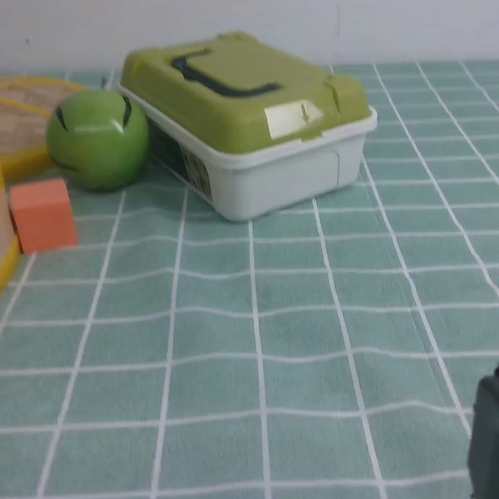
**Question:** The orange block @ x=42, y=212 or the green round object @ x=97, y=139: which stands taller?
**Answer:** The green round object

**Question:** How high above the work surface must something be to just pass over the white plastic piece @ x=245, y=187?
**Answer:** Approximately 51 mm

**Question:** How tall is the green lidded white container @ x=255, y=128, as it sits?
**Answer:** Approximately 80 mm

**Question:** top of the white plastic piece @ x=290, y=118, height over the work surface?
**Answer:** Approximately 76 mm

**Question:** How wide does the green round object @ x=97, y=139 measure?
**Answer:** Approximately 72 mm

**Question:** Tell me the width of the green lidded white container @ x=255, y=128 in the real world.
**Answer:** Approximately 202 mm

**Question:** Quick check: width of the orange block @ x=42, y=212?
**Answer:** Approximately 36 mm

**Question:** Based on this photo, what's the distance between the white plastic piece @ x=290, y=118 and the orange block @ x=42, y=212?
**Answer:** Approximately 173 mm

